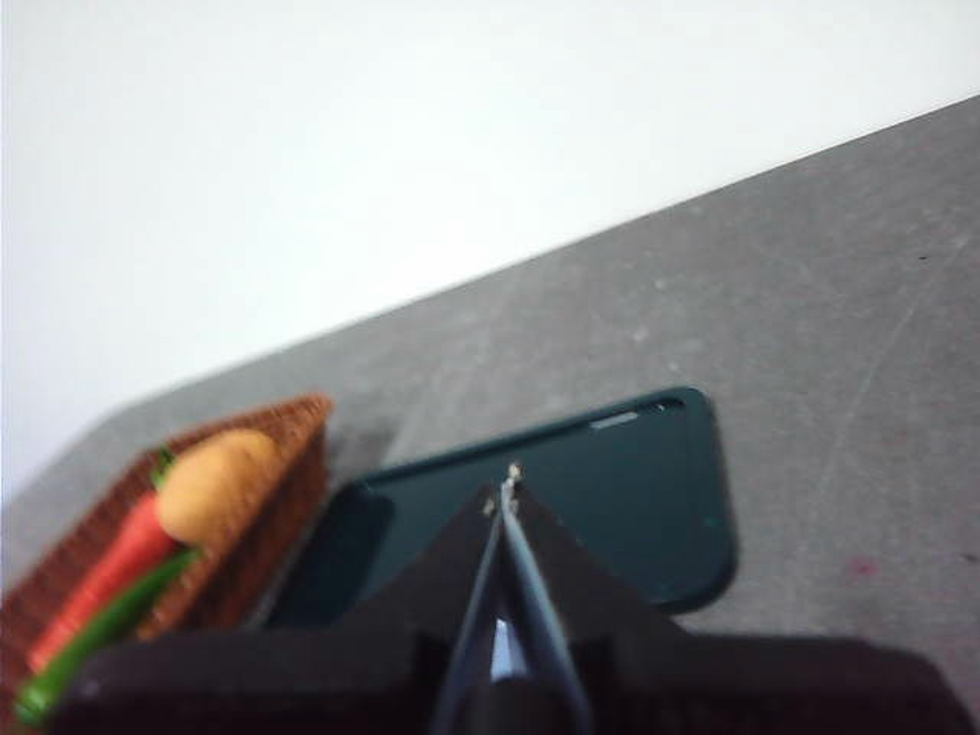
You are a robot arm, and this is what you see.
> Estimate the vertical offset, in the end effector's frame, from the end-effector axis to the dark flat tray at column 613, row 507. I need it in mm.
126 millimetres down
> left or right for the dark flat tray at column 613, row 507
Right
